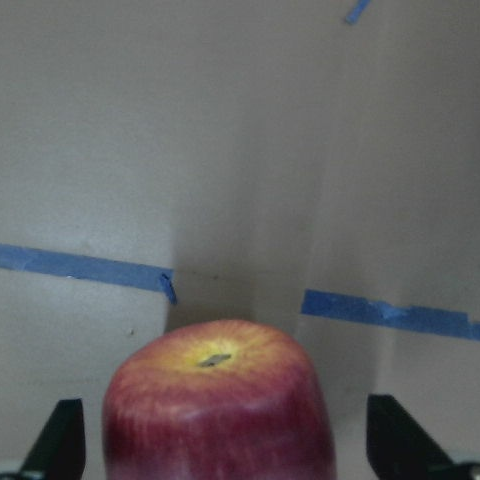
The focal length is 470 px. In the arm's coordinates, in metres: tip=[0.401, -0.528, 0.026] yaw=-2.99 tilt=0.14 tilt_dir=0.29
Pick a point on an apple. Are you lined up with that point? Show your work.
Apple: pixel (218, 400)
Where the gripper would land: (226, 375)
Error right in the picture ≈ 0.002 m
Error up in the picture ≈ 0.019 m, ignoring height (the point only appears below the landing spot because of the viewpoint)
Picture right, in the arm's axes = (cos(yaw), sin(yaw)) = (cos(-2.99), sin(-2.99)) = (-0.989, -0.151)
Picture up, in the arm's axes = (-sin(yaw), cos(yaw)) = (0.151, -0.989)
Move = error right * picture right + error up * picture up = 0.002 * (-0.989, -0.151) + 0.019 * (0.151, -0.989) = (0.001, -0.019) m
Goal = tip + move = (0.401, -0.528) + (0.001, -0.019) = (0.402, -0.547) m
Length of the move = sqrt(0.001^2 + (-0.019)^2) = 0.019 m
Lined up (within 0.02 m)? 0.019 < 0.02, so yes
